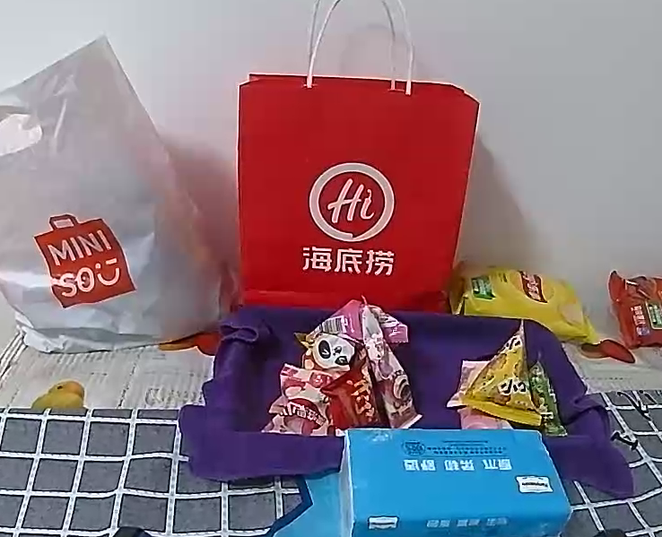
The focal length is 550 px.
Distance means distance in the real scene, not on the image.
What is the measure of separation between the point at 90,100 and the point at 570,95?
54.0 centimetres

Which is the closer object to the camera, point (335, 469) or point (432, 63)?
point (335, 469)

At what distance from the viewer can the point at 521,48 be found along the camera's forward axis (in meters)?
0.604

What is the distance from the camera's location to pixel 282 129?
51.7 cm

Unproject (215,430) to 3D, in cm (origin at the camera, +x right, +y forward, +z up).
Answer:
(-9.0, 40.3, -12.1)

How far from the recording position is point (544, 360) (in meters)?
0.546

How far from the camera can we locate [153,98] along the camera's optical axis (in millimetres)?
604

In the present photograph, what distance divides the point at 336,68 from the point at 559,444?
0.460 metres

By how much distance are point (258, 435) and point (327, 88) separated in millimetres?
316

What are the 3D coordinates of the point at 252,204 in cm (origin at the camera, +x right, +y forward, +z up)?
(-7.9, 55.2, 6.5)

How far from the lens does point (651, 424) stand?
19.01 inches

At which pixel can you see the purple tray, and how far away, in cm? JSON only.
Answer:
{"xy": [238, 450], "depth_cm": 39.4}

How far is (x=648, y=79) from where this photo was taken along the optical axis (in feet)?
2.027

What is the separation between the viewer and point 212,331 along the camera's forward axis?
0.605 meters

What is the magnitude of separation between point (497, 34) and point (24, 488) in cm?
67.0

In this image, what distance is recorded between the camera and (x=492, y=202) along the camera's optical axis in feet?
2.238

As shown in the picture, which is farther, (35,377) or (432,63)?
(432,63)

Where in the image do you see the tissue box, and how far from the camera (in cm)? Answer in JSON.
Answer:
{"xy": [453, 495], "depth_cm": 33.2}
